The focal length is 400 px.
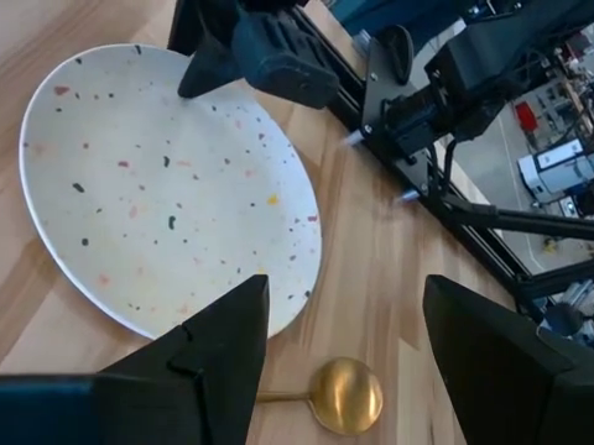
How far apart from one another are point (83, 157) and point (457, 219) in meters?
0.461

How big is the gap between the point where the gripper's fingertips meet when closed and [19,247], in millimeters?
165

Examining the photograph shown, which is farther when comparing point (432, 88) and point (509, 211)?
point (509, 211)

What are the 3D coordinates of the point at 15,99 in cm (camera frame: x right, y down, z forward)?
(-14.6, -6.4, 21.5)

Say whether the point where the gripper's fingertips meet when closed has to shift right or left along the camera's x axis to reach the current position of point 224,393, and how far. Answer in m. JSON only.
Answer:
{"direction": "left", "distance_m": 0.028}

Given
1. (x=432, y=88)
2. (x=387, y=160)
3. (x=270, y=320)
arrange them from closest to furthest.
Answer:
(x=270, y=320) < (x=432, y=88) < (x=387, y=160)

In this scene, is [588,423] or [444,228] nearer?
[588,423]

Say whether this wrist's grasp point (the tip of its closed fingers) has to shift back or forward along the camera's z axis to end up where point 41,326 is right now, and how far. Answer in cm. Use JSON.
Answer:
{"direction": "forward", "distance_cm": 7.5}

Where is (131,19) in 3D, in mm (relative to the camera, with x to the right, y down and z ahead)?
(-119, -147, 296)

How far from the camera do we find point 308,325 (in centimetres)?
29.7

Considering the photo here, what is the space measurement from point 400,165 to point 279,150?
19.7cm

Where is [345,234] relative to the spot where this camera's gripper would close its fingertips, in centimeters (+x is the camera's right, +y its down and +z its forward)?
(3.0, -0.9, 26.9)

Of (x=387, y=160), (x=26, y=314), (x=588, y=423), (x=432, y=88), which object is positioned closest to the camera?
(x=588, y=423)

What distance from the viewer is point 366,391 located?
27.5cm

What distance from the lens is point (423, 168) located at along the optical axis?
50.8 cm

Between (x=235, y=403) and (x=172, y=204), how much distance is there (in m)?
0.197

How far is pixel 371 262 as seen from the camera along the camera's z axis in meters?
0.389

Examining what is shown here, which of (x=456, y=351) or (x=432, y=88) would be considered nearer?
(x=456, y=351)

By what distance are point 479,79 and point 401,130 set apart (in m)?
0.101

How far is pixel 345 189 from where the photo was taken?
408 millimetres

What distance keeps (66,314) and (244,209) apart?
135 mm

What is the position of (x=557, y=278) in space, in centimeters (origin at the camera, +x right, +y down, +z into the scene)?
(40.9, 8.8, 60.2)

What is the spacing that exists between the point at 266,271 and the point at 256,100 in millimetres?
163

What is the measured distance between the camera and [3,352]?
6.70 inches

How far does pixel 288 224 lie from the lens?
0.319 metres

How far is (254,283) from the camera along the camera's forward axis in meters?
0.099

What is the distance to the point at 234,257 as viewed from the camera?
0.271 m
